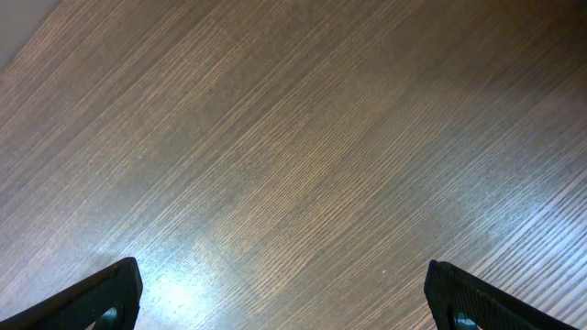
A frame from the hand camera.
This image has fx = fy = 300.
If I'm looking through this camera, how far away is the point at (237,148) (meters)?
That's 0.31 m.
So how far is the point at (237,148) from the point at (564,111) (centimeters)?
Close to 32 cm.
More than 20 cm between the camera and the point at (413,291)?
Yes.
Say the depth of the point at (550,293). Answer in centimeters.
29 cm.
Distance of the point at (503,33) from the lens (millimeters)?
The camera is 287 mm from the point at (503,33).
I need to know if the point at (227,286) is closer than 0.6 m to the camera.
Yes.
